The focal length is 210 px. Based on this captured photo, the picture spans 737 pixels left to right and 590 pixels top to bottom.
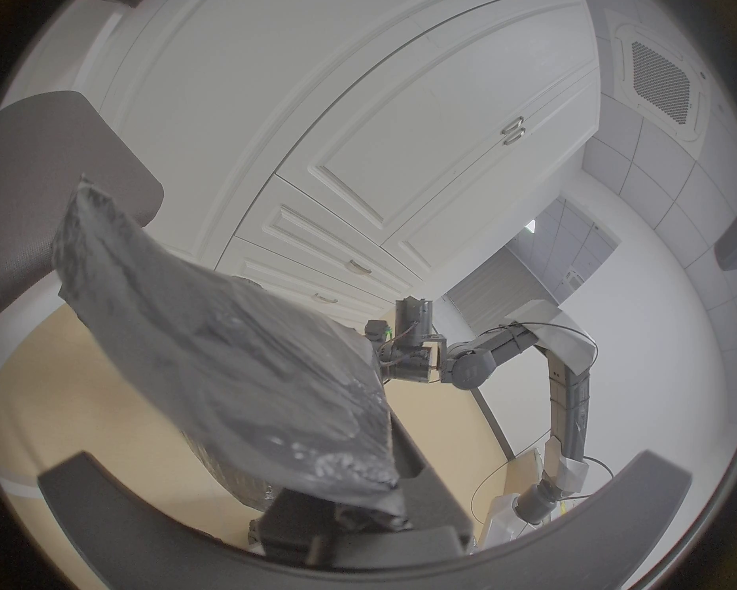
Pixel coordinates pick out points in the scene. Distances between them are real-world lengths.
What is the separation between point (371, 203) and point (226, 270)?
44.1cm

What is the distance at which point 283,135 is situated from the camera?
31.8 cm

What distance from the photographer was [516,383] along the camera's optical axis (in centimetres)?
177.5

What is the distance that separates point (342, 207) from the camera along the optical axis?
505mm

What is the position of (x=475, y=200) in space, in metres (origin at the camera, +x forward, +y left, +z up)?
(0.663, -0.395, 0.348)

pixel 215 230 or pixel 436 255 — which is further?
pixel 436 255

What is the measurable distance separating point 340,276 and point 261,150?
0.46m

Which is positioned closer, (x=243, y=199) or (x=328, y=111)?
(x=328, y=111)

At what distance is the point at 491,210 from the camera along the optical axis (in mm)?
746

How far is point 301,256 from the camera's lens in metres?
0.57

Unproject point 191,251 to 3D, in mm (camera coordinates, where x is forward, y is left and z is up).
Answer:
(407, 442, 110)

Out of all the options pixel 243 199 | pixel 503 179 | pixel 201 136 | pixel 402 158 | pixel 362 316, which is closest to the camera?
pixel 201 136

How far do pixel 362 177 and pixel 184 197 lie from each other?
1.336 feet

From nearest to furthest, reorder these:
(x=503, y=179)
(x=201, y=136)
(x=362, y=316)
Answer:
(x=201, y=136) → (x=503, y=179) → (x=362, y=316)

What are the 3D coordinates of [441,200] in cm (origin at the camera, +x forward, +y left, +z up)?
(60.9, -23.6, 30.5)

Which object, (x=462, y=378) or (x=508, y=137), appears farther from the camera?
(x=508, y=137)

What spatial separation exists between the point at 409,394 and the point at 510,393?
1.46 m

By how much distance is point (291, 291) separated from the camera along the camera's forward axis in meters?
0.67

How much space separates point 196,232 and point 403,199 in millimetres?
550

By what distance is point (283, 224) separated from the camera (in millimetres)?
472

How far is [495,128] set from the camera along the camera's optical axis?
1.455ft

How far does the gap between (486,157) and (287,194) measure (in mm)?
608

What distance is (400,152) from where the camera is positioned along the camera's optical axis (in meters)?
0.44
